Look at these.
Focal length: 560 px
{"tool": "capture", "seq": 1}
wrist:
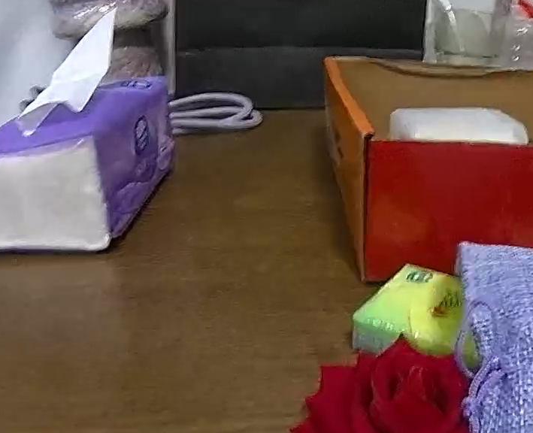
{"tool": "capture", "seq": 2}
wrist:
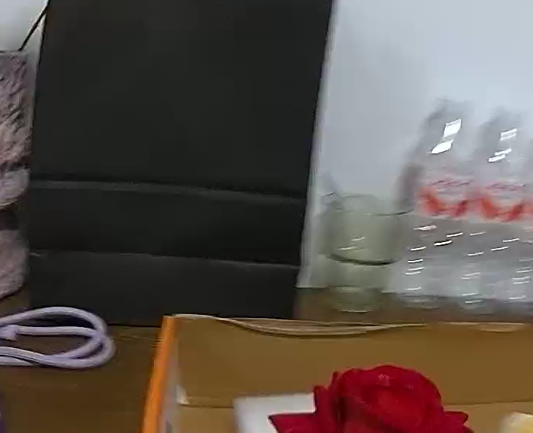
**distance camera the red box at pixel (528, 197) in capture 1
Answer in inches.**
Depth: 9.3 inches.

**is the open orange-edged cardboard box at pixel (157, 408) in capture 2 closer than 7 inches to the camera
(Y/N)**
N

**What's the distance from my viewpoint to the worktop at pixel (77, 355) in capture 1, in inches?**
The depth is 9.0 inches.

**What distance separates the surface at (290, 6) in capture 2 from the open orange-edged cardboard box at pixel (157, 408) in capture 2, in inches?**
Best guess: 13.1 inches.

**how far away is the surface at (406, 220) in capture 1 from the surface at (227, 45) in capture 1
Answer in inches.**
About 14.9 inches.

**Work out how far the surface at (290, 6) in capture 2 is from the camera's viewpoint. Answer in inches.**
Approximately 17.7 inches.

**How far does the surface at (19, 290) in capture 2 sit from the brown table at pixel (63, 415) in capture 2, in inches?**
My estimate is 8.9 inches.

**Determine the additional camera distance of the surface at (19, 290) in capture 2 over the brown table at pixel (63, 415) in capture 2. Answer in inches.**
by 7.2 inches

